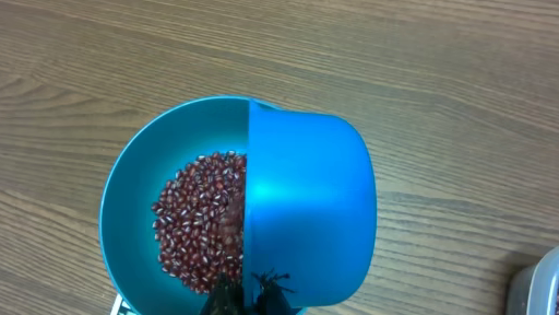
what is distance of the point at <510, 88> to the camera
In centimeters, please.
That's 37.2 cm.
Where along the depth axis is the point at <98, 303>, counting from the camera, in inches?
The point at <98, 303> sits about 12.2 in away.
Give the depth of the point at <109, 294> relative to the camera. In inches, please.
The depth is 12.2 in.
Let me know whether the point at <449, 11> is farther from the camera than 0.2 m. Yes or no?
yes
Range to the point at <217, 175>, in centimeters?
29.5 cm.
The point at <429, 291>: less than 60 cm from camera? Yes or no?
yes
